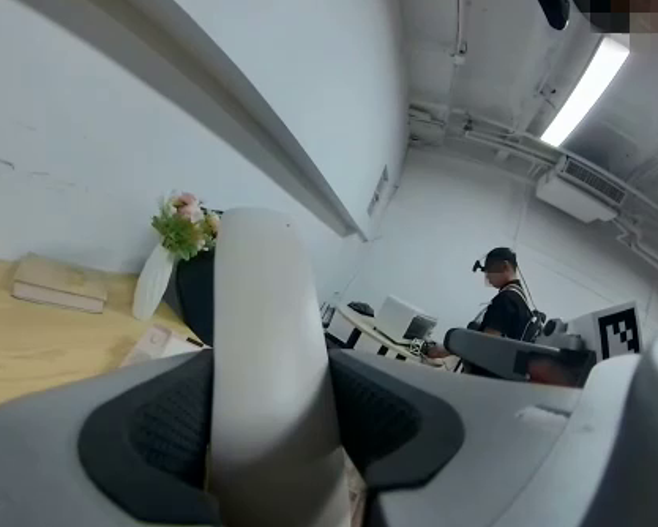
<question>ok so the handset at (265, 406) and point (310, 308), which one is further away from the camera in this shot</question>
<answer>The farther one is point (310, 308).</answer>
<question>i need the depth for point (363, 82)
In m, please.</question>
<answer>I'd say 1.325 m.</answer>
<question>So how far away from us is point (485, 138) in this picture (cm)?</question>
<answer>Depth: 286.9 cm.</answer>
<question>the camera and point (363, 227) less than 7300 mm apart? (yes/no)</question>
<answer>Yes.</answer>
